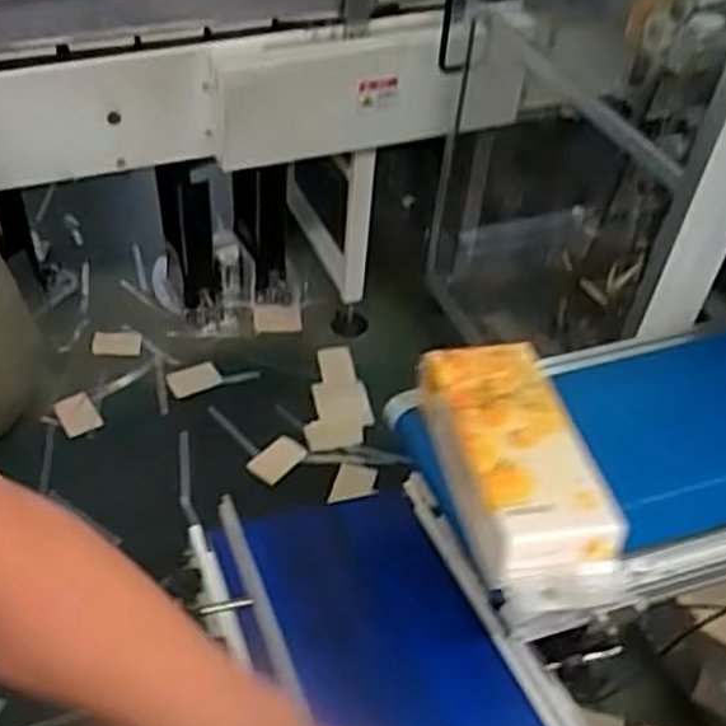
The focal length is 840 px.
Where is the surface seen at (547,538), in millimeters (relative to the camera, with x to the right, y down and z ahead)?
(188, 187, 891)

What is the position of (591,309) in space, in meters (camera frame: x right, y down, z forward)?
(0.512, -0.111, 2.024)

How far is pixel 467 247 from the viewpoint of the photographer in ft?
7.176

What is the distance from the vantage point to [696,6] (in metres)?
1.459

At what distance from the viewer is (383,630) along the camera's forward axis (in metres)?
1.037

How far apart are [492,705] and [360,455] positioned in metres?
1.045

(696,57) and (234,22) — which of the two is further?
(234,22)

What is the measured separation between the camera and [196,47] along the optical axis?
1.675 meters

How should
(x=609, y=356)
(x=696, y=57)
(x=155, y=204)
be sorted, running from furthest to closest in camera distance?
(x=155, y=204) → (x=696, y=57) → (x=609, y=356)

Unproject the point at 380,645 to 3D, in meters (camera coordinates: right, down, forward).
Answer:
(0.019, 0.354, 1.024)

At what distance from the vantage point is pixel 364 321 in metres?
2.273

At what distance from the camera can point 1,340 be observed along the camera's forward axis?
5.694 ft

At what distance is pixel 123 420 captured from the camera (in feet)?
6.566

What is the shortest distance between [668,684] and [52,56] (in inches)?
65.36

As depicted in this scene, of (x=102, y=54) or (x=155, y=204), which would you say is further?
(x=155, y=204)

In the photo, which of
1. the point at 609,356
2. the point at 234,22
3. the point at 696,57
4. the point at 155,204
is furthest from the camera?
the point at 155,204

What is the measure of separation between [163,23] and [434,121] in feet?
1.955

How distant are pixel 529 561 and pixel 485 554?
54 millimetres

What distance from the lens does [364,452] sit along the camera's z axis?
198.8 cm

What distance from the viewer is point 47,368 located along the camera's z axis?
6.648 ft

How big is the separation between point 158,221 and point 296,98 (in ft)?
2.585

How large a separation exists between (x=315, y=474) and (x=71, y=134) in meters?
0.902
